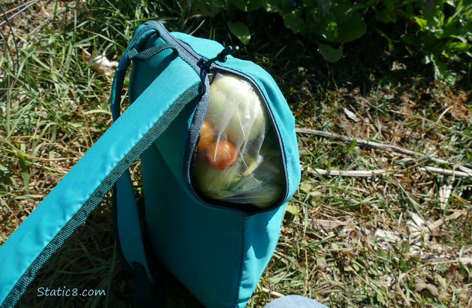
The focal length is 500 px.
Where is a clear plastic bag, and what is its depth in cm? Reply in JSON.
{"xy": [238, 148], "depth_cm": 57.8}
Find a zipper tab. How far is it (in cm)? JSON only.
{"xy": [219, 56], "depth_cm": 57.2}
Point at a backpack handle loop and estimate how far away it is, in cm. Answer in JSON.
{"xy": [148, 51], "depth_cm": 62.4}
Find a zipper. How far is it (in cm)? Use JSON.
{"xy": [209, 70], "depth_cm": 58.7}
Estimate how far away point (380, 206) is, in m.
1.008
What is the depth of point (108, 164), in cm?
51.9
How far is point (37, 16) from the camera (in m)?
1.114
